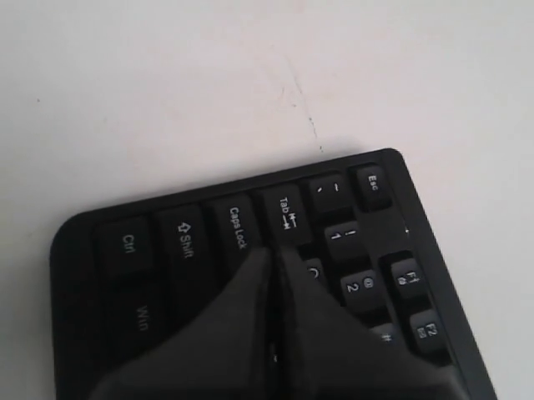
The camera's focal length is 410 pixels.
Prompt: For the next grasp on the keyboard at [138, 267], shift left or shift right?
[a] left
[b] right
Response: a

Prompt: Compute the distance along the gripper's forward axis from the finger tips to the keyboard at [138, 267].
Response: 2.0 cm

